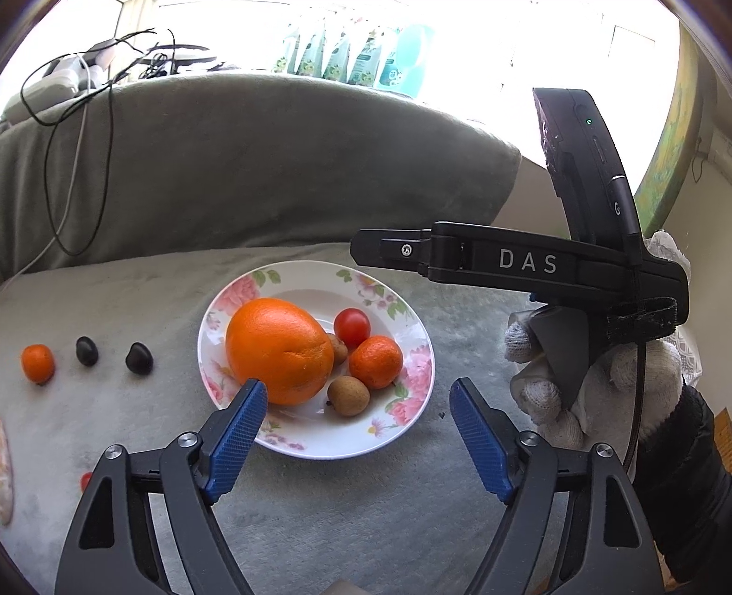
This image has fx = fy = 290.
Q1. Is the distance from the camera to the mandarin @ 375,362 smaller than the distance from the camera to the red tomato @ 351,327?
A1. yep

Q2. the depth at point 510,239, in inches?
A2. Maybe 3 in.

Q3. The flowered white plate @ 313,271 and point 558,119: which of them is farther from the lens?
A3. The flowered white plate @ 313,271 is more distant.

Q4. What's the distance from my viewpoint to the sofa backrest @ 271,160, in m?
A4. It's roughly 0.27 m from the lens.

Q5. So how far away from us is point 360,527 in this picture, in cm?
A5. Its depth is about 13 cm.

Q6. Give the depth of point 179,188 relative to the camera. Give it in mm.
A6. Its depth is about 236 mm.

